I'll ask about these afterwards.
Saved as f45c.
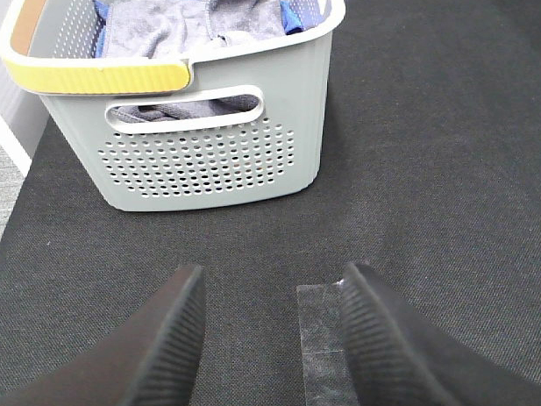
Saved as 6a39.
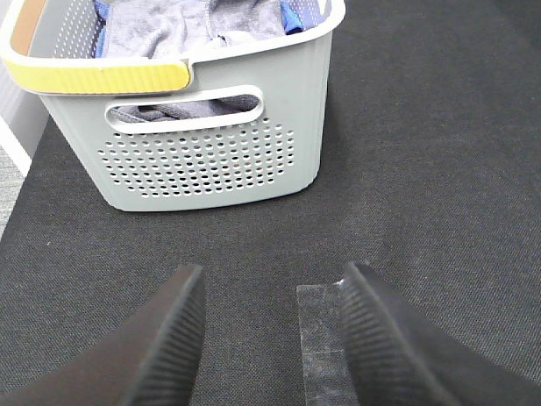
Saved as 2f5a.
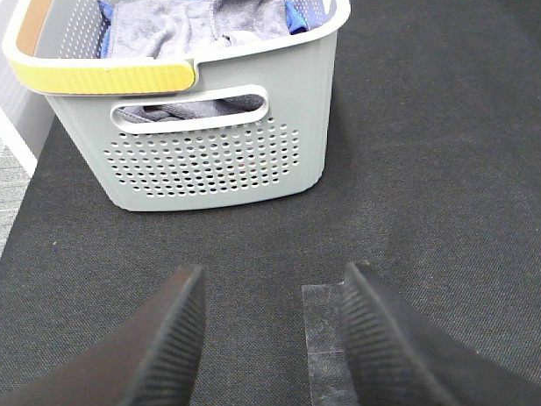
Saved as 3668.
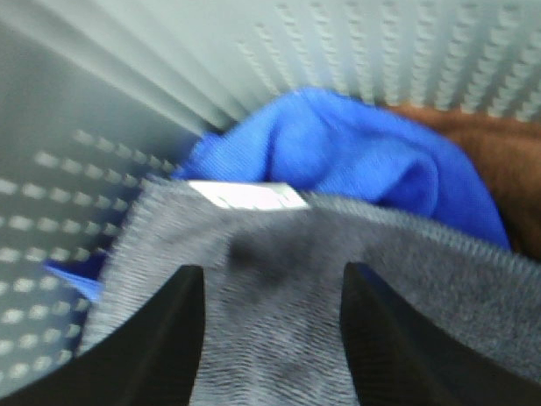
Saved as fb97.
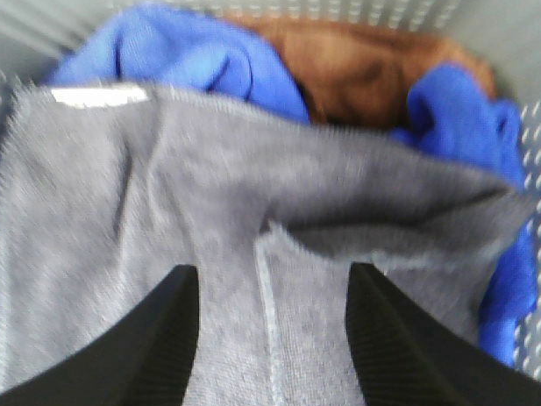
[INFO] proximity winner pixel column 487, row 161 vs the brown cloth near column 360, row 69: Pixel column 487, row 161
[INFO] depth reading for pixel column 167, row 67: 8.0 inches
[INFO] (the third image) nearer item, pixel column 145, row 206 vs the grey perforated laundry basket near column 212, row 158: The grey perforated laundry basket near column 212, row 158
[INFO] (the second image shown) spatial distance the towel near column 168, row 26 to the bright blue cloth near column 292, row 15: 5.9 inches
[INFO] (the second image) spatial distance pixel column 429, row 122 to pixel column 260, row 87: 10.8 inches
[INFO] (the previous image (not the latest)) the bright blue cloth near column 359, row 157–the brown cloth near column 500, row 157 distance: 2.2 inches
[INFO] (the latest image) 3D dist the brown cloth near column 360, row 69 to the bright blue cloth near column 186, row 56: 3.4 inches
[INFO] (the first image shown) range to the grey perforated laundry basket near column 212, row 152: 14.7 inches
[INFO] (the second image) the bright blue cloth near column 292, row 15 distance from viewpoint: 20.7 inches
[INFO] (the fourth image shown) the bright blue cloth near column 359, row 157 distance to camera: 6.3 inches
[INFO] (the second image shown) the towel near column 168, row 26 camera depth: 20.0 inches
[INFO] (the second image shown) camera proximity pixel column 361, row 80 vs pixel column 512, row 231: Pixel column 512, row 231
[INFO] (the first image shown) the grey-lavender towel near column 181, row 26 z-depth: 20.2 inches
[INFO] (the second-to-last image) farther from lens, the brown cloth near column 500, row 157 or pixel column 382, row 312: The brown cloth near column 500, row 157
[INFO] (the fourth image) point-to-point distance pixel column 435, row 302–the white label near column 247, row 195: 2.7 inches
